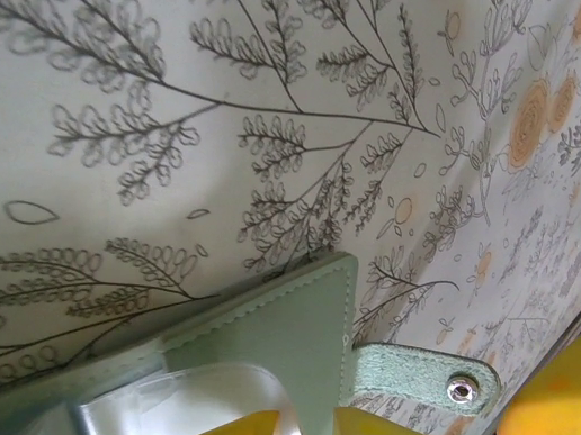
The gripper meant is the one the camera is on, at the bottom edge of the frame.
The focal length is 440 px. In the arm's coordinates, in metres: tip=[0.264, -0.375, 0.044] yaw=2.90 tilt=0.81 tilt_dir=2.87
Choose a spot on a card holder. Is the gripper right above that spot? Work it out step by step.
Card holder: pixel (275, 338)
Where the gripper would land: (256, 394)
Gap right in the picture ≈ 0.009 m
Gap up in the picture ≈ 0.010 m
Picture right, in the arm's axes = (cos(yaw), sin(yaw)) = (cos(2.90), sin(2.90)) = (-0.971, 0.239)
Picture up, in the arm's axes = (-sin(yaw), cos(yaw)) = (-0.239, -0.971)
Move = gap right * picture right + gap up * picture up = 0.009 * (-0.971, 0.239) + 0.010 * (-0.239, -0.971) = (-0.011, -0.008) m
Goal = tip + move = (0.264, -0.375) + (-0.011, -0.008) = (0.253, -0.383) m
Length of the move = sqrt((-0.011)^2 + (-0.008)^2) = 0.014 m
Lined up (within 0.02 m)? 0.014 < 0.02, so yes
